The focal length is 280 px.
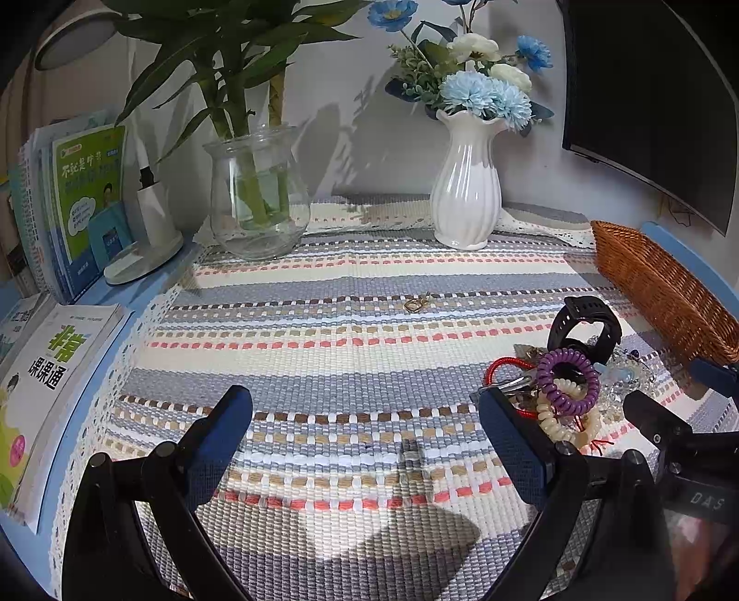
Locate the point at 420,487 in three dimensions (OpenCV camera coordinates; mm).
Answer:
(29, 97, 130)

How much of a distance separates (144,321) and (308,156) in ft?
1.06

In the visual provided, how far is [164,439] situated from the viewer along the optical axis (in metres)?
0.14

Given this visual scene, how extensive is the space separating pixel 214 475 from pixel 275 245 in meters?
0.30

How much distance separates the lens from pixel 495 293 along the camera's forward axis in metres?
0.27

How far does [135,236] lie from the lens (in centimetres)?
40.4

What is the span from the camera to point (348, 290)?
0.27 meters

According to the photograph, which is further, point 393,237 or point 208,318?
point 393,237

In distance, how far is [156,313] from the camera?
0.25 metres

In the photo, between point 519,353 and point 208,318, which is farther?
point 208,318

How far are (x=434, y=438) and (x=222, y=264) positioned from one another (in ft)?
1.03

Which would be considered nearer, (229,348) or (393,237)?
(229,348)

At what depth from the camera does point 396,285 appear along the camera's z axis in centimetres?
28.2

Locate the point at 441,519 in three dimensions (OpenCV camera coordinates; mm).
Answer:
(38, 109, 114)

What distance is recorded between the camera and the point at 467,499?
122 millimetres

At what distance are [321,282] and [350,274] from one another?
32mm

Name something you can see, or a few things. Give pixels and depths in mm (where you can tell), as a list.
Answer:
- plant (257,194): 284 mm
- small gold ring (414,304)

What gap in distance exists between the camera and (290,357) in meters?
0.21
